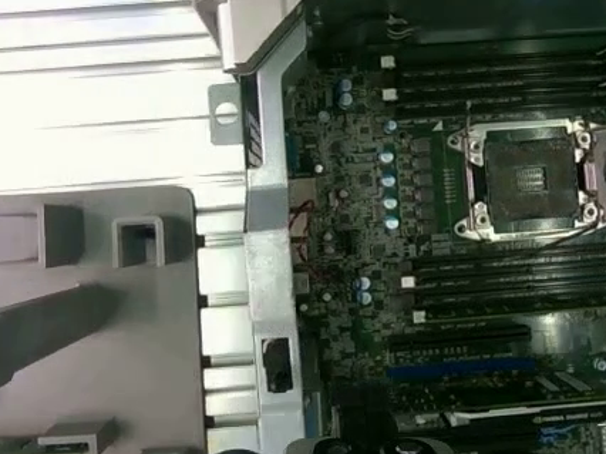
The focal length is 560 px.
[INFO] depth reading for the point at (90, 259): 375 mm
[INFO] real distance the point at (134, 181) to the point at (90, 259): 58 mm
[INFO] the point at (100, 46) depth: 377 mm
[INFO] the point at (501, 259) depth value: 353 mm
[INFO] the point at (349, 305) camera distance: 358 mm
